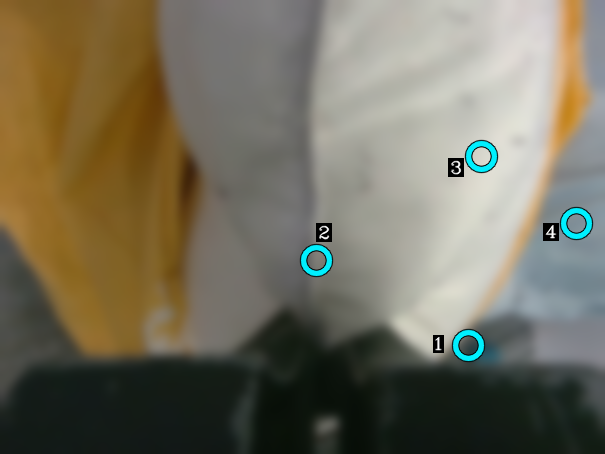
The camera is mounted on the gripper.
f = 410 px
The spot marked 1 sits 65.4cm from the camera.
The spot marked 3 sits 10.9cm from the camera.
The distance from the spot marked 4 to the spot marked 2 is 56.3cm.
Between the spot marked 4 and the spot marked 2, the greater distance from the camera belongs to the spot marked 4.
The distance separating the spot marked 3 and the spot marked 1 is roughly 62.8cm.
